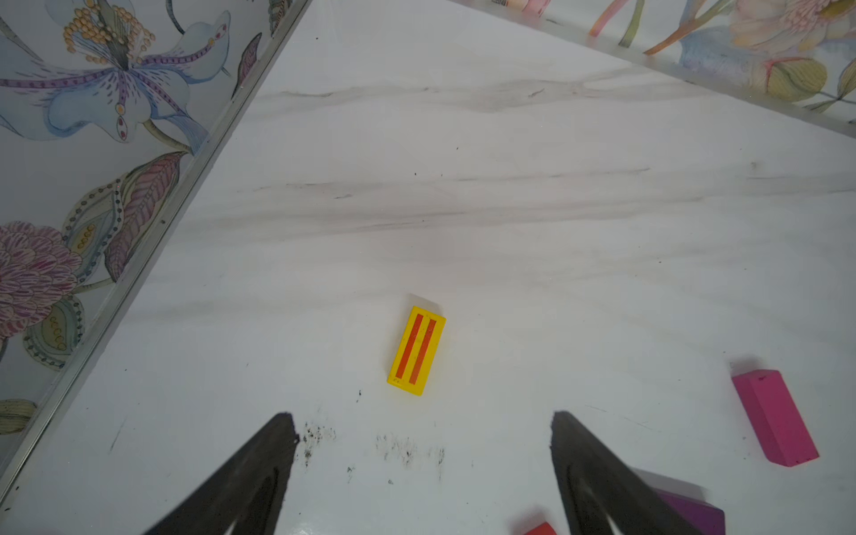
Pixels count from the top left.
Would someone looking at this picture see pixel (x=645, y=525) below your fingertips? Yes.
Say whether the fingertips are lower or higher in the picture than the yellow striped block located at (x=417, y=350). The fingertips are lower in the picture.
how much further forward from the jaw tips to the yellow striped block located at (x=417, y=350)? That'd be 0.115 metres.
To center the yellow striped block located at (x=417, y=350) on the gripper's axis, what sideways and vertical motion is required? In the gripper's frame, pointing the fingers straight at the yellow striped block located at (x=417, y=350) calls for a shift of 0.005 metres left and 0.074 metres down.
